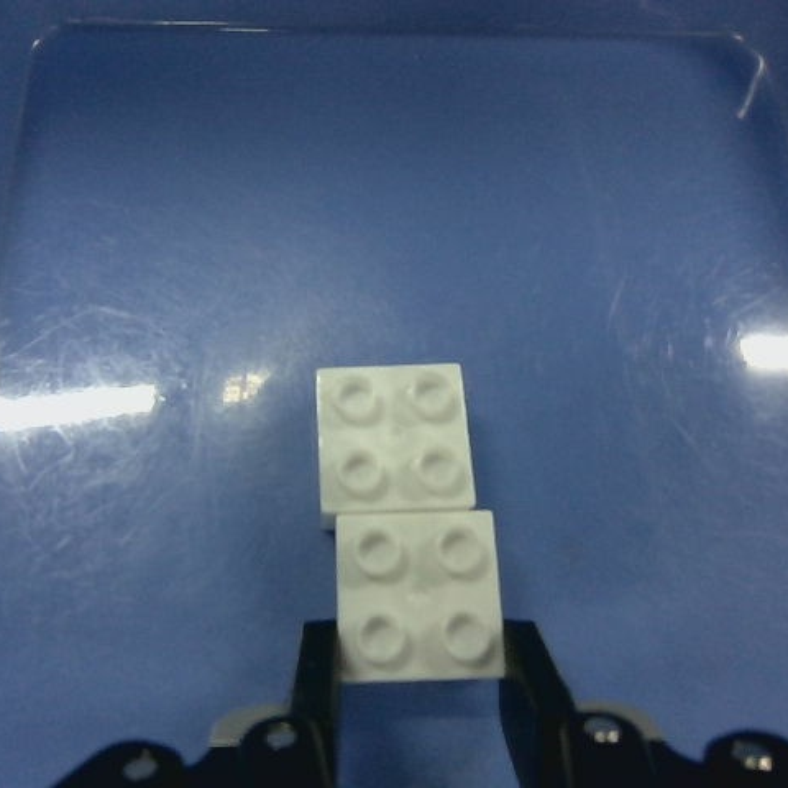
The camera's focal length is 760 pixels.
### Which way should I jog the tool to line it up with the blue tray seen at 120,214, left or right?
left

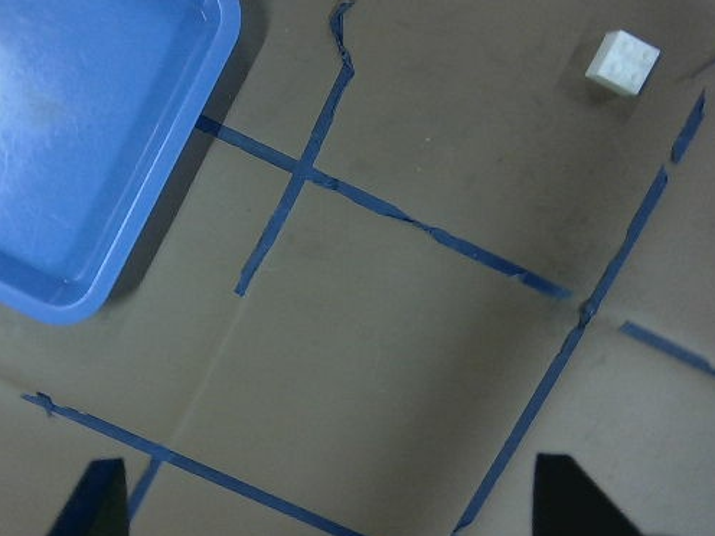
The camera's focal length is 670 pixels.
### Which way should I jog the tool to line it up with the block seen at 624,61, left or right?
right

